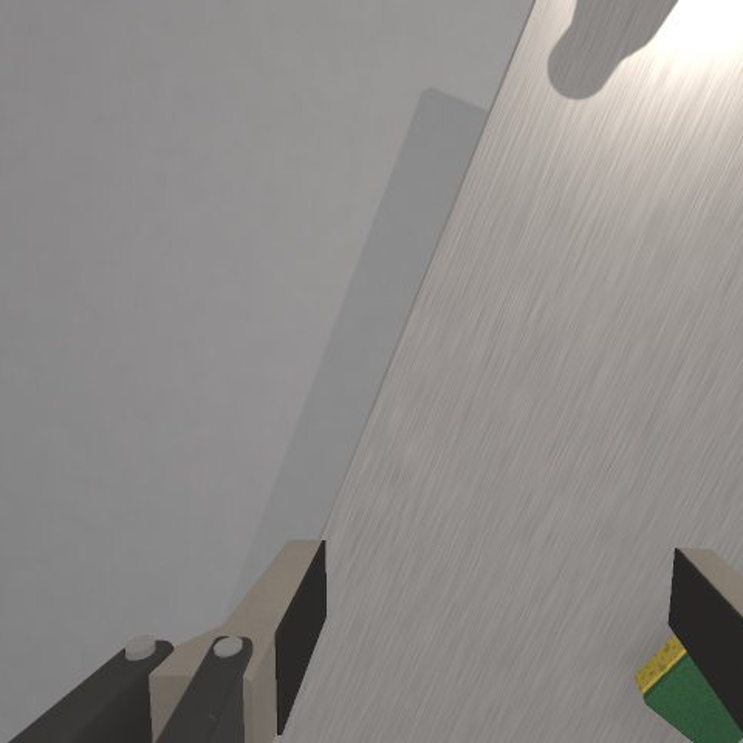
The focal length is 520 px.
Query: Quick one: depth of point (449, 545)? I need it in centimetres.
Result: 33.1 cm
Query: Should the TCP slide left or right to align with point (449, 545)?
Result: left
